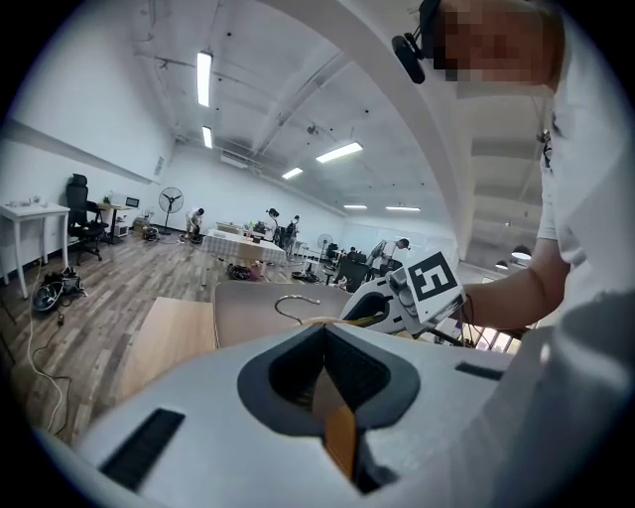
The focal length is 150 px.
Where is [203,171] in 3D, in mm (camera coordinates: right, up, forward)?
(-3861, 2671, 3893)

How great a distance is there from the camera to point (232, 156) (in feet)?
13.119

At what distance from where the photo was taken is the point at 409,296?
0.606 ft

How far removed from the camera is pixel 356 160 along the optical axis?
377.3 cm

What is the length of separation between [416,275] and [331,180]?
605.6 cm

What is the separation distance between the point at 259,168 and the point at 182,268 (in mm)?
4155

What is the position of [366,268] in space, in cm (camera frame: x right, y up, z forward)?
(76.6, -28.1, 240.5)

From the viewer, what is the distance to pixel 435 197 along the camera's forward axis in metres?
4.084

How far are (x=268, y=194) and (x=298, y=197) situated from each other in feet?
4.069

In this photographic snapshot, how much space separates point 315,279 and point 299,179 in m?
4.203

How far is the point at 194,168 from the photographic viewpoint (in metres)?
3.685

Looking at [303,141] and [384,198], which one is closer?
[303,141]

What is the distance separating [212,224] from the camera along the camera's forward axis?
174.71 inches

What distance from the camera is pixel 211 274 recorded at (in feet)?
7.514

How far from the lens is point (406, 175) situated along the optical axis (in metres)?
3.644

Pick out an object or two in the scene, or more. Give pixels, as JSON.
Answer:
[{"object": "hook", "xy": [297, 297]}]

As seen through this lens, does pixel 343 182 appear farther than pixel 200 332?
Yes

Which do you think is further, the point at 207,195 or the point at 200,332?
the point at 207,195
